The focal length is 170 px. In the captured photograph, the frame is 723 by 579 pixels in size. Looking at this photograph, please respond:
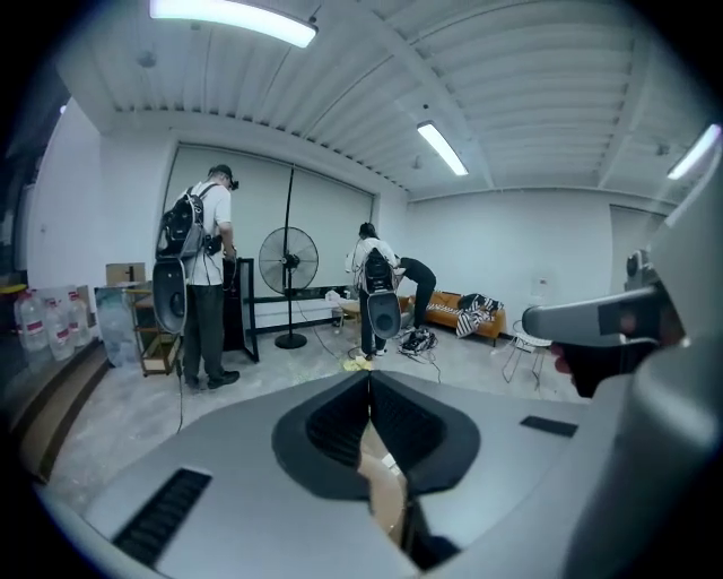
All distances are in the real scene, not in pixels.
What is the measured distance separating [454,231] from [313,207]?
8.700ft

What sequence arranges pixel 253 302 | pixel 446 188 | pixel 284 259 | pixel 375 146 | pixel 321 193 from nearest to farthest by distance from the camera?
pixel 253 302 < pixel 284 259 < pixel 375 146 < pixel 321 193 < pixel 446 188

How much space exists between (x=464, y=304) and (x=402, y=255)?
5.904ft

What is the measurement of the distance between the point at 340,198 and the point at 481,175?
8.380 ft

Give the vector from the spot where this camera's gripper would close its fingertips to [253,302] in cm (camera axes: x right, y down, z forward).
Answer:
(-98.3, 7.4, 124.2)

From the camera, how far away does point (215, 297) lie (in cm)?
95.4

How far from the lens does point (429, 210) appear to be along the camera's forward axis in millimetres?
3379

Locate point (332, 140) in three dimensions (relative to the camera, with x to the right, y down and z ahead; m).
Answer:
(-0.445, -2.121, 1.975)

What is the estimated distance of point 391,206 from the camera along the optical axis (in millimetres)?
3349

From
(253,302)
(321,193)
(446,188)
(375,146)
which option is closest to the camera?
(253,302)

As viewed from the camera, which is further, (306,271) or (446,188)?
(446,188)

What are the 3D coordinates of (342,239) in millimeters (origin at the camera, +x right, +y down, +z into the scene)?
(-376, -885, 2985)

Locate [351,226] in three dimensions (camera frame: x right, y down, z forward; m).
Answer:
(-0.221, -1.151, 3.069)

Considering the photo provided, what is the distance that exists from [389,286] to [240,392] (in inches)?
61.68

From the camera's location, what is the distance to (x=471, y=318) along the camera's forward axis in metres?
2.351

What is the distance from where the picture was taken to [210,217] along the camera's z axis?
855 millimetres

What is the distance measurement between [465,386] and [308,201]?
3.142 meters

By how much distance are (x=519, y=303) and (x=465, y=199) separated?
84.34 inches

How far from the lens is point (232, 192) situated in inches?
67.14

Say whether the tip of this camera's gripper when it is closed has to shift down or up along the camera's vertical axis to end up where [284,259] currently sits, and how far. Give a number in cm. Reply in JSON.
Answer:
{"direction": "up", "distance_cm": 37.0}

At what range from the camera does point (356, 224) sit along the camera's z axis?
10.250 feet

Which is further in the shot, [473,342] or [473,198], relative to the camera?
[473,198]

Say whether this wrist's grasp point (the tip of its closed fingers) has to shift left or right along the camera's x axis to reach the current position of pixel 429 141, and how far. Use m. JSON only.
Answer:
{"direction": "right", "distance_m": 0.701}

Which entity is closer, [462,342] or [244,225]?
[244,225]

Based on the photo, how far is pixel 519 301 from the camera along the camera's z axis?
224.4 cm

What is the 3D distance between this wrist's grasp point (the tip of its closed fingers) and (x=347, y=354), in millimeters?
1882

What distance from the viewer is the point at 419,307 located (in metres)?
2.458
